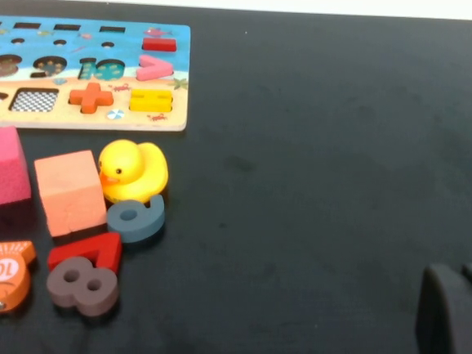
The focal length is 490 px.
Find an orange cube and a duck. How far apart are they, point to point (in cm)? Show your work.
Orange cube: pixel (69, 190), depth ≈ 25.5 cm
Duck: pixel (132, 172), depth ≈ 28.0 cm
Offset across the image ≈ 2.8 cm
Depth offset = 28.0 - 25.5 = 2.5 cm
Total distance = sqrt(offset across the image^2 + depth offset^2) = sqrt(2.8^2 + 2.5^2) = 3.8 cm
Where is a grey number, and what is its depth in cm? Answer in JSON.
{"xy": [135, 217], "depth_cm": 27.3}
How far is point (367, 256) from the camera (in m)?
0.28
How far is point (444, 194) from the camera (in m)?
0.33
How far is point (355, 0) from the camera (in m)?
0.52
